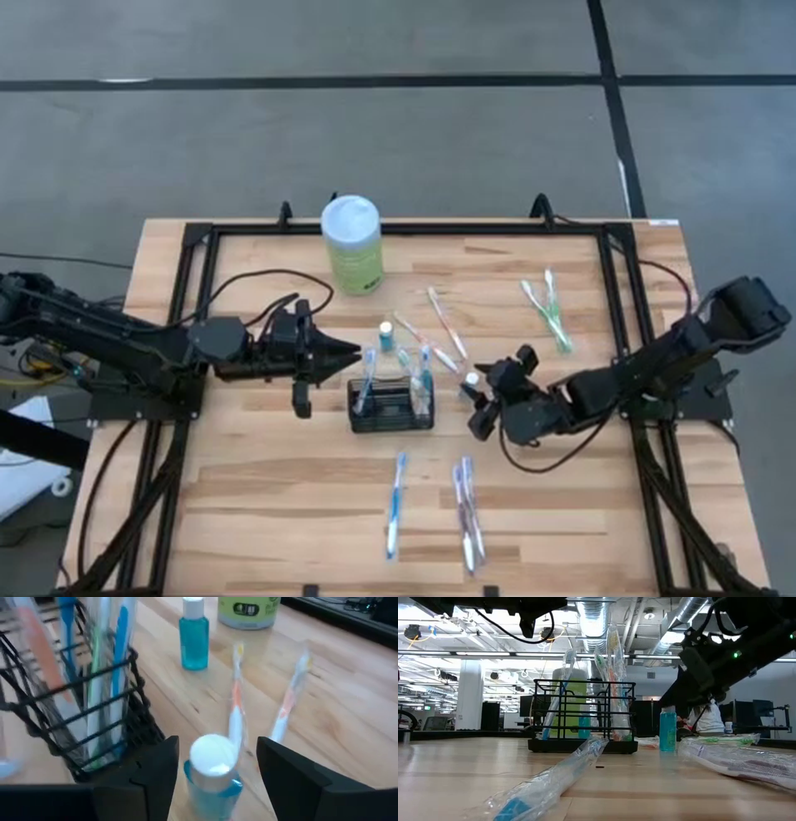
how far to strafe and how far to raise or lower to aim at the white cap near (212, 768) -> left 0.4 centimetres; down 0.5 centimetres
